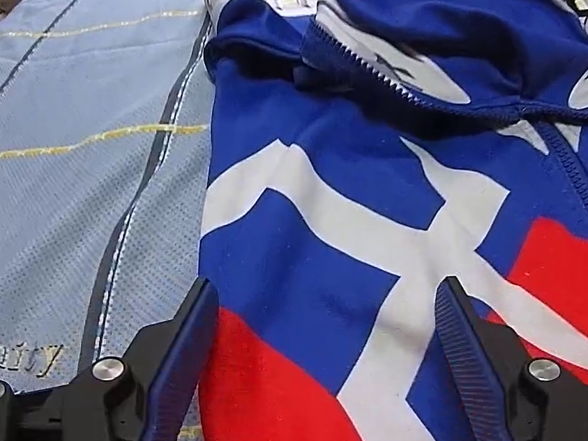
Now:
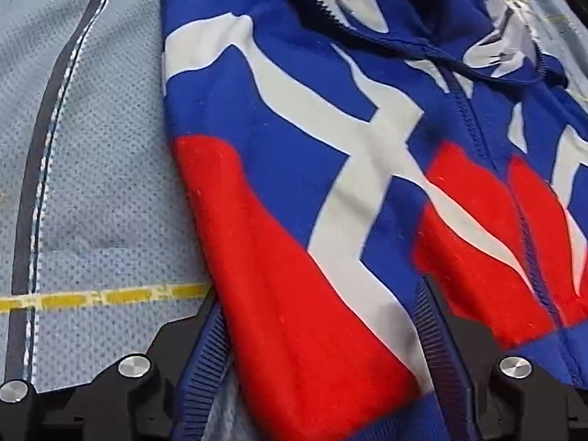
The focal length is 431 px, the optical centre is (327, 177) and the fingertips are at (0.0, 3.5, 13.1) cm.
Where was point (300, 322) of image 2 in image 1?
out of view
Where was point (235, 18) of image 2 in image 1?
[283, 145]
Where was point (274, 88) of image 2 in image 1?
[323, 213]
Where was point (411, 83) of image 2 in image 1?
[497, 157]
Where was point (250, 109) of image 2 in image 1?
[286, 250]
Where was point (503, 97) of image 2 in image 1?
out of view
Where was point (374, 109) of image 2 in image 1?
[437, 210]
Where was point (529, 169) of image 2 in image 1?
out of view
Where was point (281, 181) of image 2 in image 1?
[317, 323]
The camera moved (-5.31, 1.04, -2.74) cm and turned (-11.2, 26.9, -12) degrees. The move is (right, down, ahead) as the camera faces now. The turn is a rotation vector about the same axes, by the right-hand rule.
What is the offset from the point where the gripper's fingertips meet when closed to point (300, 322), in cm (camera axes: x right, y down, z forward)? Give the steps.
Same point in image 1: out of view, so can't triangulate
Depth ≈ 11.4 cm
Right of the camera ≈ -0.7 cm
Down from the camera ≈ 4.0 cm
From the fingertips = (right, down, depth) - fingertips = (-0.7, 4.0, 11.4) - (0.0, 3.5, 13.1) = (-0.7, 0.5, -1.7) cm
If I closed now, would that point be between the fingertips? yes
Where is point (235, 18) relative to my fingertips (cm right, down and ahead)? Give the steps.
Same point in image 1: (283, 145)
Lens distortion: large, but it has little effect on this depth
With the camera's turn undone = (283, 145) rotated by (11.2, -26.9, 12) degrees = (64, 8)
Parallax in x = 64 - 235 = -171 px
Pixels from centre = 64 - 327 = -263 px
Depth = (focal length × move right - pixels from centre × move ahead) / parallax = (431 × (-5.31) - (-263) × (-2.74)) / (-171) = (-2288.61 - 720.62) / (-171) = -3009.23 / (-171) = 17.6 cm
Right of the camera ≈ -4.0 cm
Down from the camera ≈ -7.0 cm
From the fingertips = (right, down, depth) - fingertips = (-4.0, -7.0, 17.6) - (0.0, 3.5, 13.1) = (-4.0, -10.5, 4.5) cm
If I closed now, would that point be between the fingertips? no
